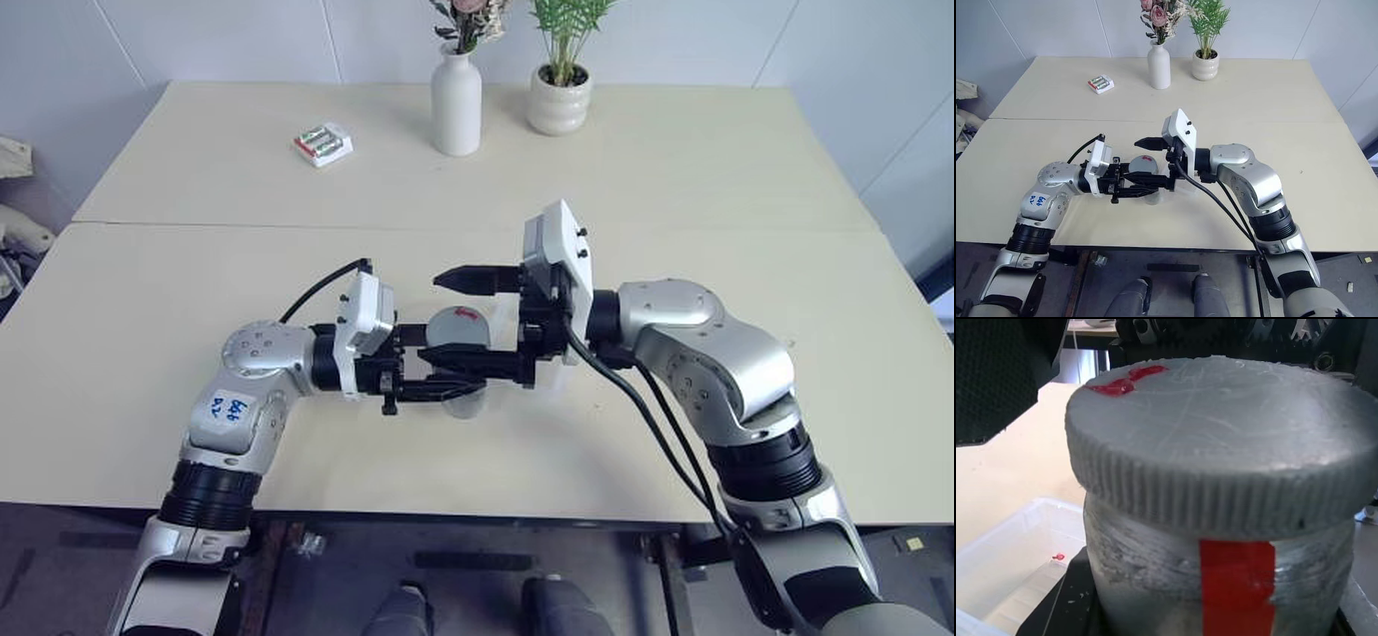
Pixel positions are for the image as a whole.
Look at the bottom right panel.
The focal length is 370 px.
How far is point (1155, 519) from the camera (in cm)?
5.2
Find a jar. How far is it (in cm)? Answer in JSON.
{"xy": [1228, 609], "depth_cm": 5.5}
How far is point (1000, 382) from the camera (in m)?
0.061
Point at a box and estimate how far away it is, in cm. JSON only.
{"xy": [995, 591], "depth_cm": 23.7}
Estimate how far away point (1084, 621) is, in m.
0.063
